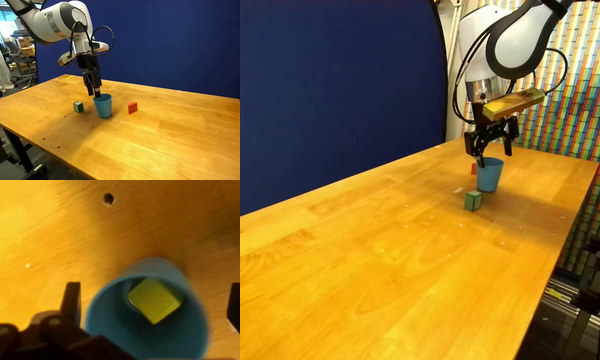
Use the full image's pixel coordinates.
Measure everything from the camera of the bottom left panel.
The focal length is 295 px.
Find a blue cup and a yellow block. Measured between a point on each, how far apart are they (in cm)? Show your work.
Blue cup: at (104, 315), depth ~ 24.9 cm
Yellow block: at (154, 300), depth ~ 24.6 cm
Difference across the image ~ 4.4 cm
Depth difference = 24.9 - 24.6 = 0.3 cm
Total distance = sqrt(difference across the image**2 + depth difference**2) = sqrt(4.4**2 + 0.3**2) = 4.4 cm
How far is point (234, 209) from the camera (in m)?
0.23
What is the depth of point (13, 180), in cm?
27.0
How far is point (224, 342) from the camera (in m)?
0.26
